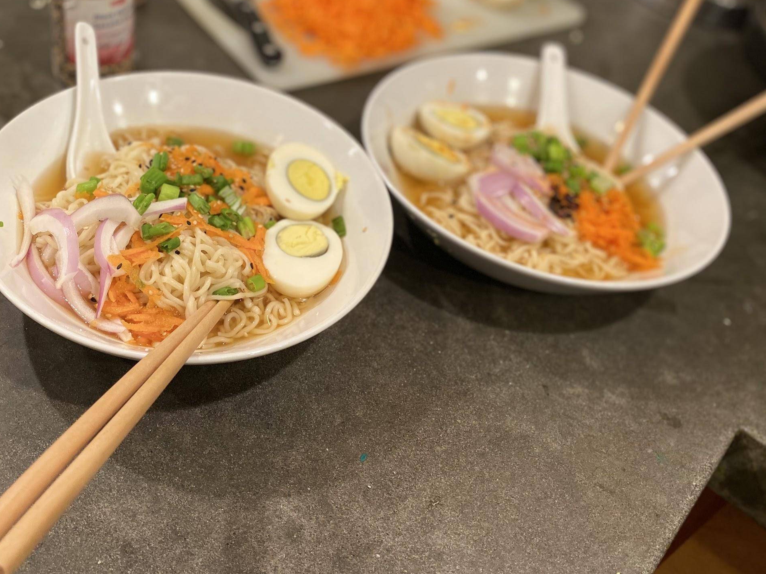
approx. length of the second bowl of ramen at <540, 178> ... 25 cm
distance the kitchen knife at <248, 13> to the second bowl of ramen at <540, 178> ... 26 cm
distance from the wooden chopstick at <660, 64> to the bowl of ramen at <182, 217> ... 38 cm
